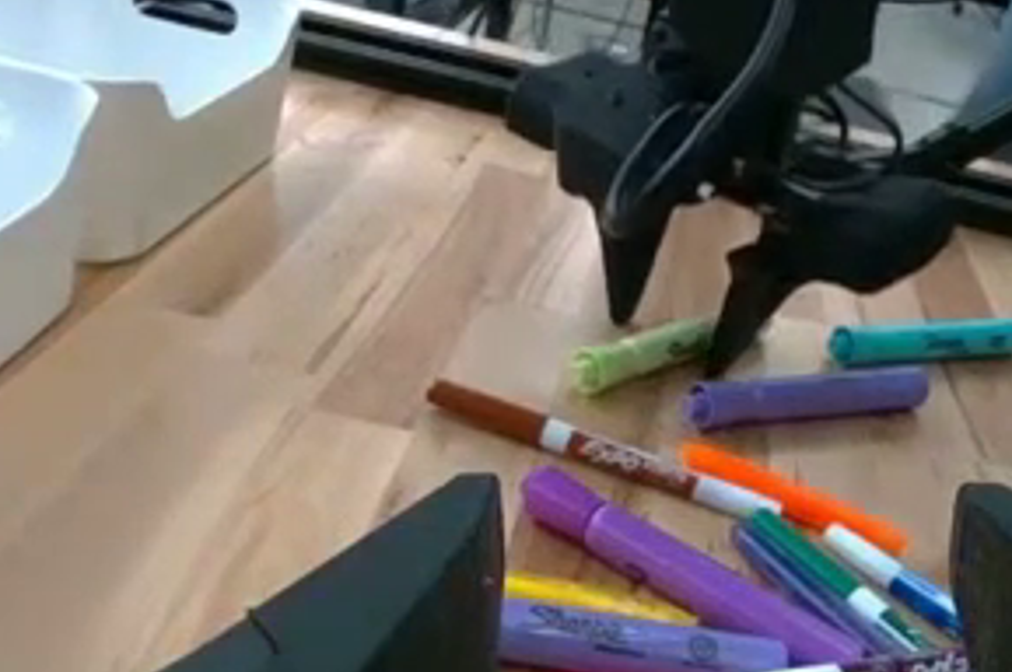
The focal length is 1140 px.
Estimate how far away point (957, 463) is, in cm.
47.6
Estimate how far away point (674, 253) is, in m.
0.604
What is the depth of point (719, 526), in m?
0.398
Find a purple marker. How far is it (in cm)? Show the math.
Pixel: (628, 544)
Endpoints: (522, 485), (836, 663)
Size in the image = √((836 - 522)² + (663 - 485)²) = 361 px
Real size ≈ 11.5 cm
Depth = focal length · real size / size in the image = 1140 · 11.5 / 361 = 36.3 cm
